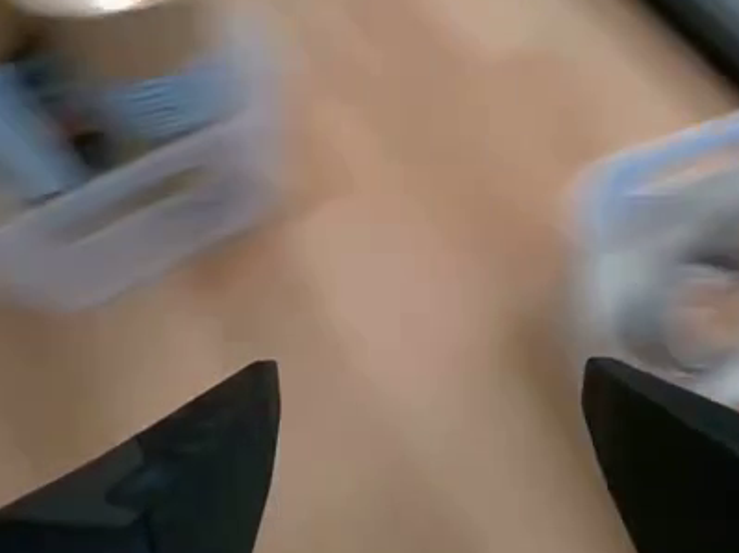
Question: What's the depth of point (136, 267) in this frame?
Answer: about 0.261 m

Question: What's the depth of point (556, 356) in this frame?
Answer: about 0.258 m

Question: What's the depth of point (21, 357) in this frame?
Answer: about 0.248 m

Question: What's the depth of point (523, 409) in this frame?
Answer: about 0.247 m

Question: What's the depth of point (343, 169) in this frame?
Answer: about 0.295 m

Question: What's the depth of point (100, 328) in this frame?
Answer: about 0.255 m

